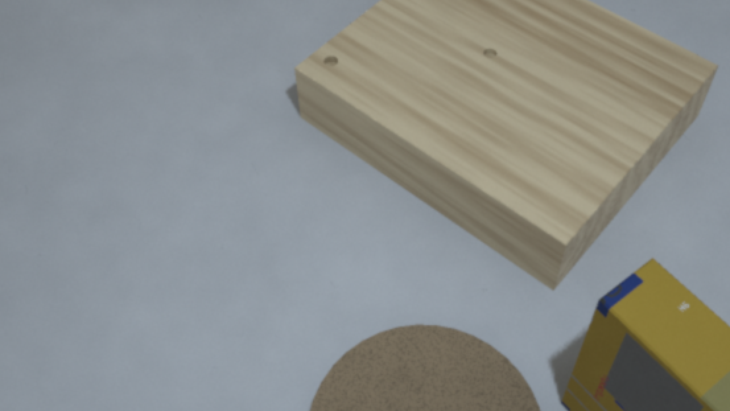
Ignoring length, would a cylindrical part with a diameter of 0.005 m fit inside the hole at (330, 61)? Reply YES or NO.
YES
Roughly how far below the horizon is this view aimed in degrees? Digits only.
55
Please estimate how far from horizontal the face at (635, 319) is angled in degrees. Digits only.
1
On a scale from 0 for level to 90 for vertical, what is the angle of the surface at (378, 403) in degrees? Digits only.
0
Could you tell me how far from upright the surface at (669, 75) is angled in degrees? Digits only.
90
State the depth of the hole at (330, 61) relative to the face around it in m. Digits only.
0.004
